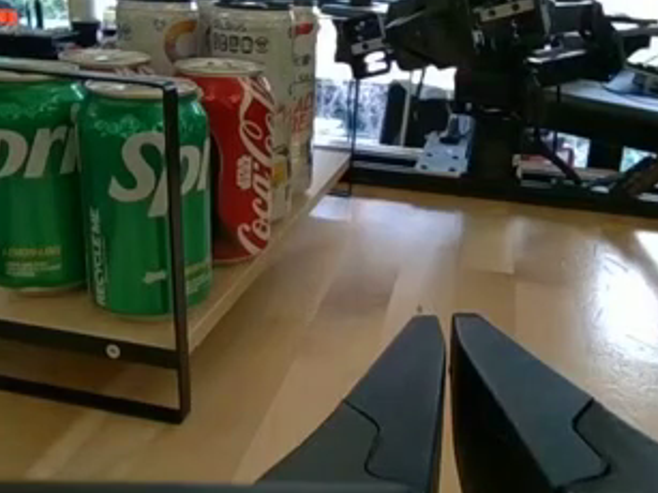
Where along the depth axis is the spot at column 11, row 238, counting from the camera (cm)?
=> 38.1 cm
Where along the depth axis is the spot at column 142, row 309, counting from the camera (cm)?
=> 36.9 cm
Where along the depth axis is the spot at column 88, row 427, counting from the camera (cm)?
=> 36.9 cm
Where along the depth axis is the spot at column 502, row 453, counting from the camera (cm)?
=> 7.3 cm
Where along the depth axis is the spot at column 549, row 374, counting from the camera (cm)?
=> 8.1 cm
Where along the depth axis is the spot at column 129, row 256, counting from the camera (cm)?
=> 35.7 cm
